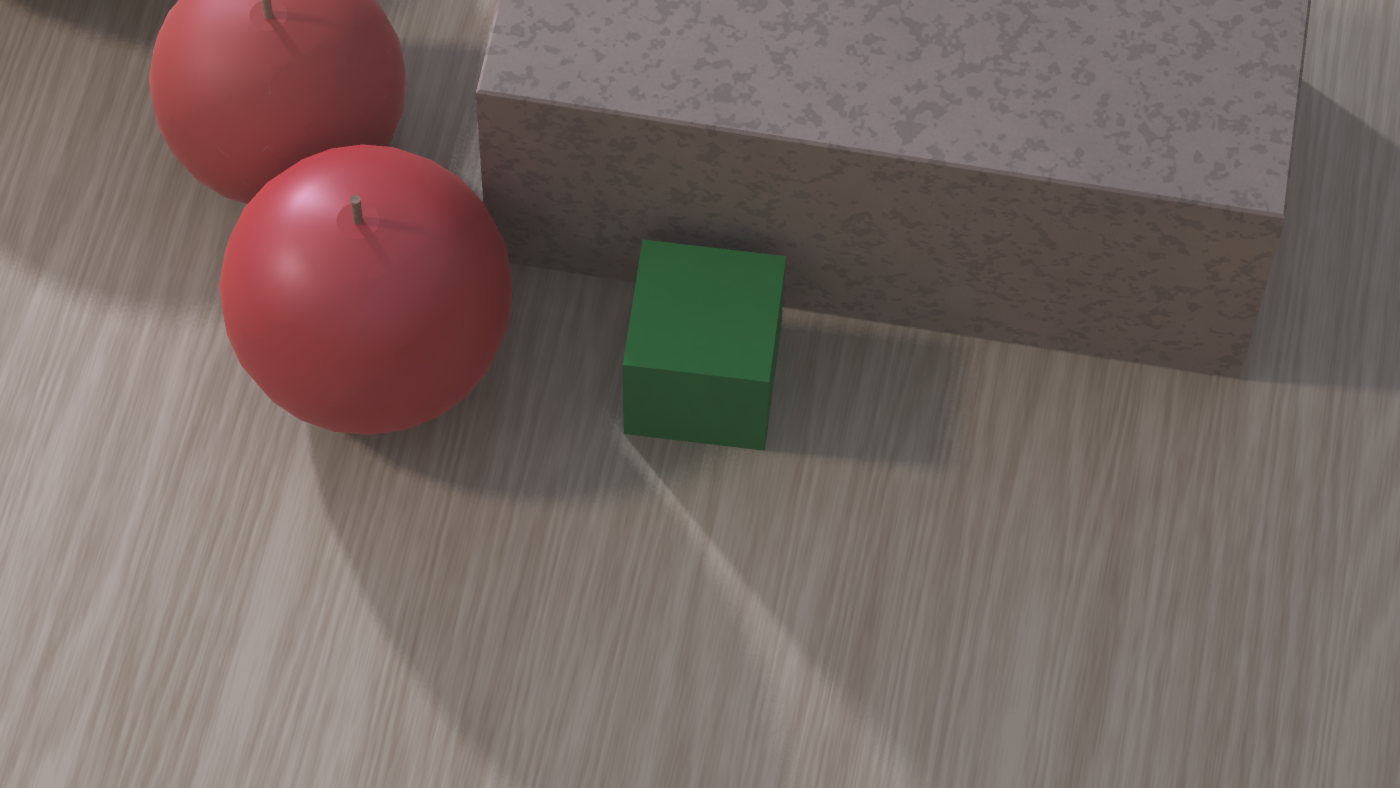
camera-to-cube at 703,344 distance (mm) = 972
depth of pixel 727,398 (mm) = 977
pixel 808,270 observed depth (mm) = 1002
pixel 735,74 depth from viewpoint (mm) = 957
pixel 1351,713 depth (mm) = 966
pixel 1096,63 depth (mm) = 960
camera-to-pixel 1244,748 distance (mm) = 961
